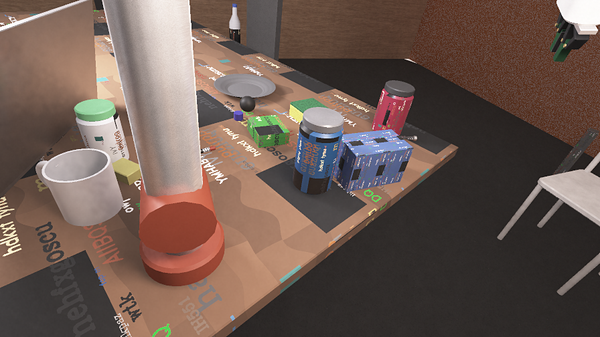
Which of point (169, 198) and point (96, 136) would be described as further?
point (96, 136)

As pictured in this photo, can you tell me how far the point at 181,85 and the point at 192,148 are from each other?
0.066 metres

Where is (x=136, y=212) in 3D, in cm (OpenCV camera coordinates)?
(-25.0, 6.8, 46.1)

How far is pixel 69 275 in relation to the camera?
0.370 m

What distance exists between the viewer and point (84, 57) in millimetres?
609

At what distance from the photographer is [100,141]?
1.620 feet

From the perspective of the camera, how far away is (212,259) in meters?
0.379

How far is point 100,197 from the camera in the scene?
1.374 feet

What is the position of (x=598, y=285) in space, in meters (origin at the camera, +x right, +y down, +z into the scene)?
(1.646, 0.643, 1.660)

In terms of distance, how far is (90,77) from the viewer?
0.656m

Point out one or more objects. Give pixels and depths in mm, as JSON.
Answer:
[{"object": "plate", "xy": [244, 85], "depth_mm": 889}, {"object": "mug", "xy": [85, 193], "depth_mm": 401}, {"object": "box", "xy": [371, 159], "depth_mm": 530}]

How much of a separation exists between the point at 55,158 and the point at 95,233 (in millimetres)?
116

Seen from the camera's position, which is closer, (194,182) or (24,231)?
(194,182)

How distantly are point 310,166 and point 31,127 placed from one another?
1.498 ft

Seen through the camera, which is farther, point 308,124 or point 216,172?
point 216,172

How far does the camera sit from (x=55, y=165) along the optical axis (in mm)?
420

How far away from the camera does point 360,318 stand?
1348 mm

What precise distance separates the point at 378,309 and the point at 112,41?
1.473 m
